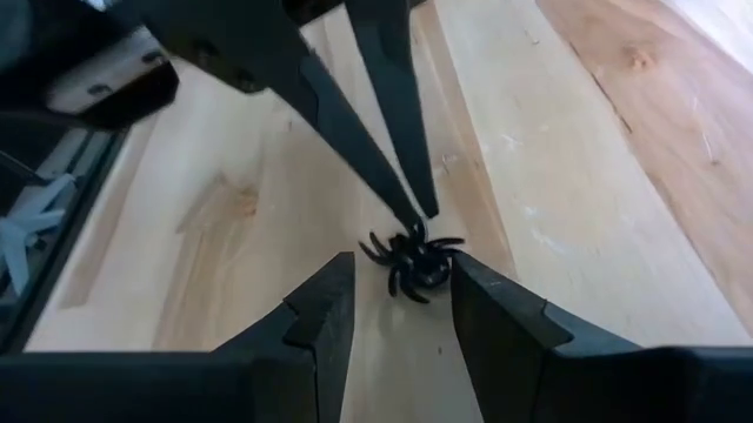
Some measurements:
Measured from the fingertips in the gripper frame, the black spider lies 0.003 meters right, 0.002 meters up and 0.006 meters forward.
